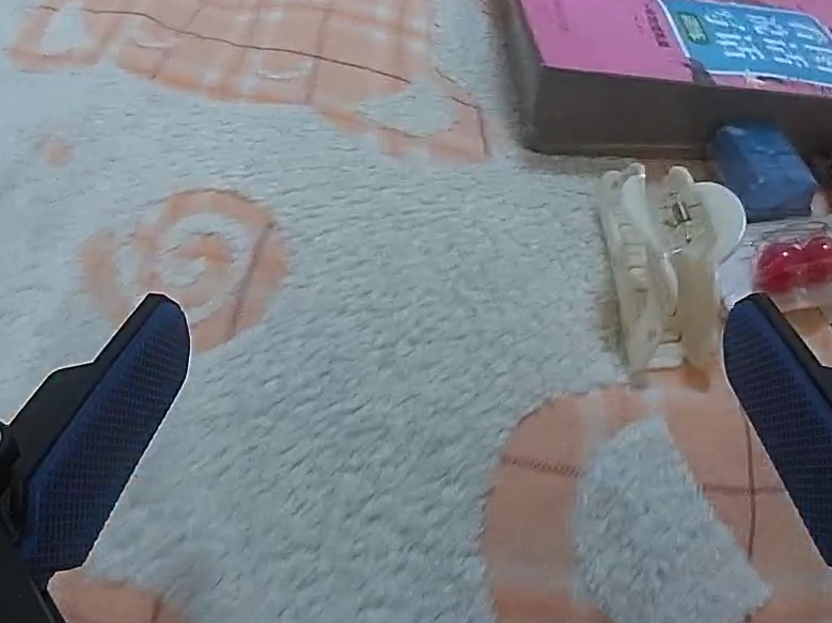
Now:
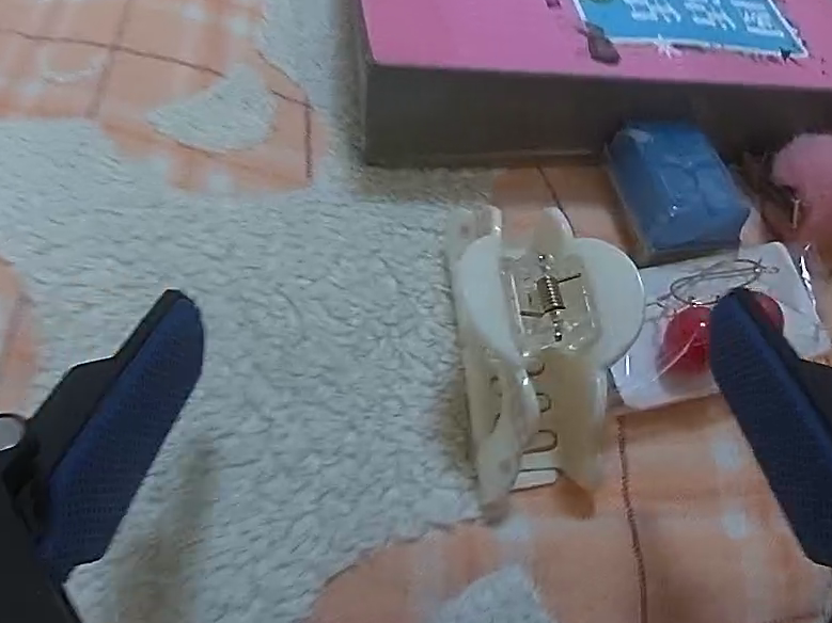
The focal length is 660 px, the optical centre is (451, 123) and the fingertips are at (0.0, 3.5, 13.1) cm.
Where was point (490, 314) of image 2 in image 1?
[641, 223]
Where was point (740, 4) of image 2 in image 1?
[812, 48]
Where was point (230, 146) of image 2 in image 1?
[424, 131]
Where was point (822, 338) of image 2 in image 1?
out of view
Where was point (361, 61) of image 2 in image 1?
[530, 71]
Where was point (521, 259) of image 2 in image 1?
[660, 191]
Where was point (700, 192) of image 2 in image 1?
[781, 170]
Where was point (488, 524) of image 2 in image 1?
[634, 388]
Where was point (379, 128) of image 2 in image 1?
[543, 121]
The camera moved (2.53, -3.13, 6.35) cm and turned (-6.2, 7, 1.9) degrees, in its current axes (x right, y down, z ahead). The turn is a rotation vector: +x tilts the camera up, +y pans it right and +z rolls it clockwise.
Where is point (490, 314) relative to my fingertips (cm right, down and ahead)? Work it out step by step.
Match in image 1: (641, 223)
Lens distortion: small
Without the rotation = (641, 223) rotated by (6.2, -7, -1.9) degrees = (557, 144)
Parallax in y = 144 - 314 = -170 px
Pixels from centre = 144 - 123 = 21 px
Depth = (focal length · move down - pixels from centre · move ahead) / parallax = (660 · (-3.13) - 21 · 6.35) / (-170) = (-2065.8 - 133.35) / (-170) = -2199.15 / (-170) = 12.9 cm
Right of the camera = (x - centre x) · depth / focal length = (490 - 451) · 12.9 / 660 = 0.8 cm
Down from the camera = (y - centre y) · depth / focal length = (314 - 123) · 12.9 / 660 = 3.7 cm
Offset = (right, down, depth) - fingertips = (0.8, 3.7, 12.9) - (0.0, 3.5, 13.1) = (0.8, 0.2, -0.2) cm
If I closed now, would that point be between the fingertips? yes
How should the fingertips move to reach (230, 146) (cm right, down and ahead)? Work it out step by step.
Match in image 1: (424, 131)
Lens distortion: too large to triangulate
Estimated depth ≈ 19.3 cm
Right of the camera ≈ -6.7 cm
Down from the camera ≈ 0.7 cm
Offset = (right, down, depth) - fingertips = (-6.7, 0.7, 19.3) - (0.0, 3.5, 13.1) = (-6.7, -2.8, 6.2) cm
If I closed now, would that point be between the fingertips? no
